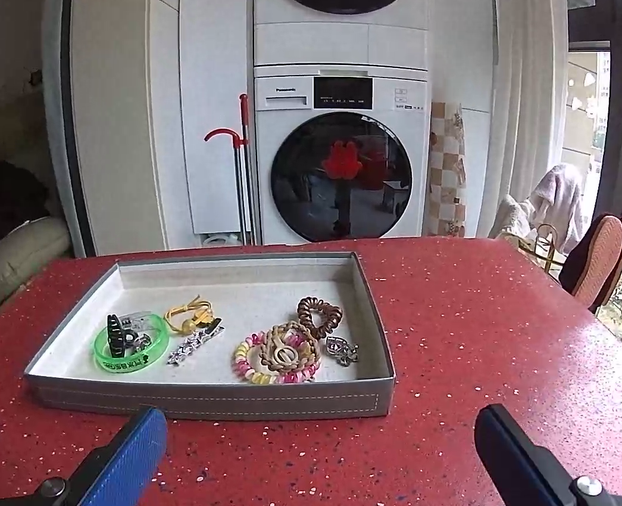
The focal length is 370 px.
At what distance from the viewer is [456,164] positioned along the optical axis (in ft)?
4.293

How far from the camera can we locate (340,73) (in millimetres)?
1126

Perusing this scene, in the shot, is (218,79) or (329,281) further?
(218,79)

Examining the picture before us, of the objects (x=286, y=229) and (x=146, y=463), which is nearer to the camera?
(x=146, y=463)

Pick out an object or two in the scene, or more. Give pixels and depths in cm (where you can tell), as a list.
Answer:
- green bangle (133, 360)
- grey tray (211, 404): 22.4 cm
- red table (507, 344): 30.3 cm
- silver clip (193, 345): 30.1 cm
- yellow hair tie (190, 314)
- brown coil tie (318, 312)

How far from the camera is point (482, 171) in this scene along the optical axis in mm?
1421

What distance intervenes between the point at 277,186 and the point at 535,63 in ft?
3.168

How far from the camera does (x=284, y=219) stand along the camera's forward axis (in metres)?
1.322

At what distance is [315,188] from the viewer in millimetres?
1279

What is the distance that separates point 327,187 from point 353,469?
1.142 m

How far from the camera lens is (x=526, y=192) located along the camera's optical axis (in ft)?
3.349

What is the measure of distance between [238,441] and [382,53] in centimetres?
122.8

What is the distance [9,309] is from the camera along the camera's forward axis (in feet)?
1.262

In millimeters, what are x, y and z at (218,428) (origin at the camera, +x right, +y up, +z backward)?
(-65, -119, -226)

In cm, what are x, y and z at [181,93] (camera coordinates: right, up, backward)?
(-45.5, 57.6, -116.0)

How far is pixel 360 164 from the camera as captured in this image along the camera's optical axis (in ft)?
4.098

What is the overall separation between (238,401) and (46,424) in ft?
0.560

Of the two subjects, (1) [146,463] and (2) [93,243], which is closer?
(1) [146,463]
